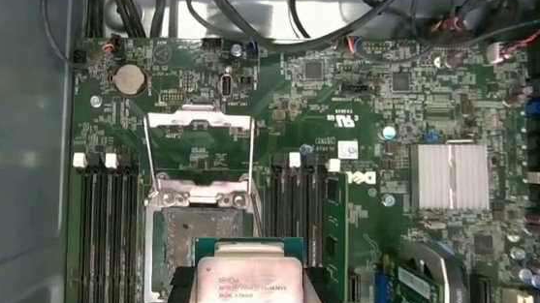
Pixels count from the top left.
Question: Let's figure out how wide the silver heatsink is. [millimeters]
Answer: It measures about 46 mm.

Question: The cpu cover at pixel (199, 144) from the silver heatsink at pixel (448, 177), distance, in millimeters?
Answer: Approximately 158 mm.

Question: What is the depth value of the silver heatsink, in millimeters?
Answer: I'd say 237 mm.

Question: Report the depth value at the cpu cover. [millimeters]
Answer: Approximately 255 mm.

